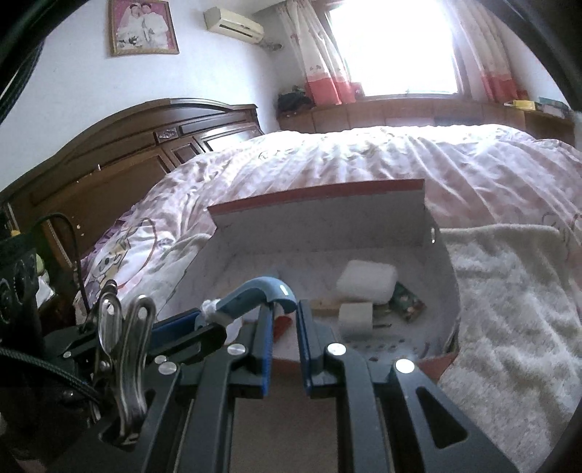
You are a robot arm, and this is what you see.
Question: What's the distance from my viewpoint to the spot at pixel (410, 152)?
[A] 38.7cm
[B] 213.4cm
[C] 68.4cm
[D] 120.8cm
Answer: A

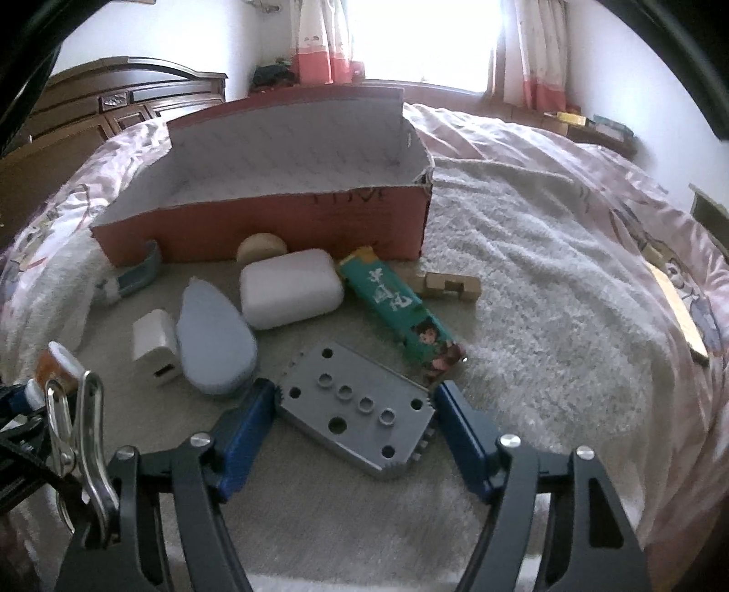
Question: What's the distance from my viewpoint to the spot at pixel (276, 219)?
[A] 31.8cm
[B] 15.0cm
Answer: B

